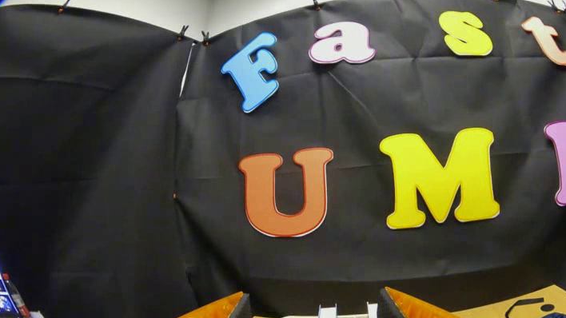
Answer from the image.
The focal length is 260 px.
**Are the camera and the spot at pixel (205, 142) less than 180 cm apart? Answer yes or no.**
yes

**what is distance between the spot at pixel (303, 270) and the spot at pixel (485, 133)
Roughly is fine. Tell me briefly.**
It's about 69 cm.

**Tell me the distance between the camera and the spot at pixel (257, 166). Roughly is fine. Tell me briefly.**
Roughly 73 cm from the viewpoint.

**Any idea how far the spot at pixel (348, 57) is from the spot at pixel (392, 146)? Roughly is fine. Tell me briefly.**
~34 cm

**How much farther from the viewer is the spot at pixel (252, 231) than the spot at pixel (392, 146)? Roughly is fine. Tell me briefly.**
Close to 10 cm.

